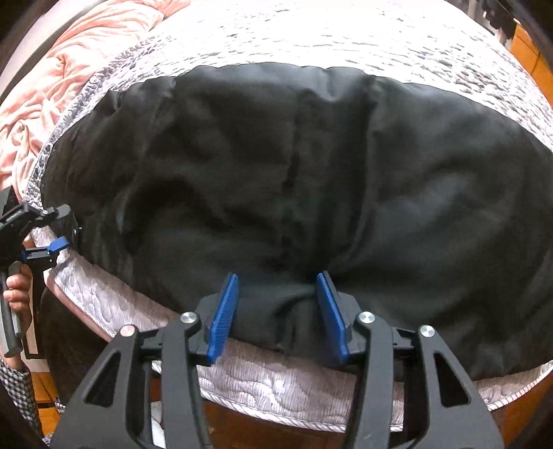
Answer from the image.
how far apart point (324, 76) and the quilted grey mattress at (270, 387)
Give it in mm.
247 millimeters
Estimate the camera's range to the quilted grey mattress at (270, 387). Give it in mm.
133 millimeters
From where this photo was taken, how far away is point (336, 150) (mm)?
127 millimeters
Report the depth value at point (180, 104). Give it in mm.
138 millimeters
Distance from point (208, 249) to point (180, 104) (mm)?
119 millimeters
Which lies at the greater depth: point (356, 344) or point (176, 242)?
point (176, 242)
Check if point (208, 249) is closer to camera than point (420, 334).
no
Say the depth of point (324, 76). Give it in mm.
133 millimeters
